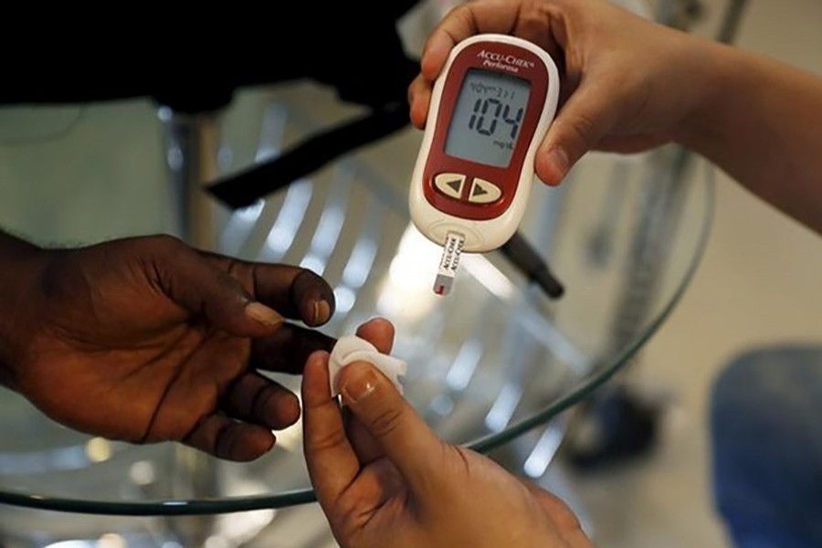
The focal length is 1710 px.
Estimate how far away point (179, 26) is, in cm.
82.0
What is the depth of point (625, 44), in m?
0.79
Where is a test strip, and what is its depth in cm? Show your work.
Location: (448, 263)
Edges: (440, 295), (457, 232)
Span in the image = √((457 − 440)² + (295 − 232)²) = 65 px
Physical span ≈ 2.7 cm
Distance from the camera = focal length × physical span / span in the image = 1710 × 2.7 / 65 = 71.0 cm
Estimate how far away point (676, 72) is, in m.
0.81
